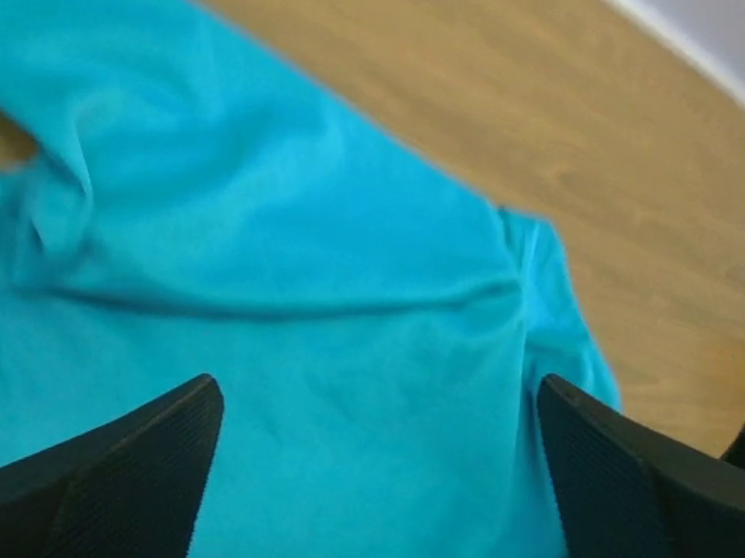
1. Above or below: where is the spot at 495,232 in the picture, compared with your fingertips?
above
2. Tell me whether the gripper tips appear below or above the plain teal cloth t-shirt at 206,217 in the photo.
below
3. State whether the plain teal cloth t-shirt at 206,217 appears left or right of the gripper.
left
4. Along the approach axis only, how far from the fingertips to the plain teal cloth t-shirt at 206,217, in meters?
0.142
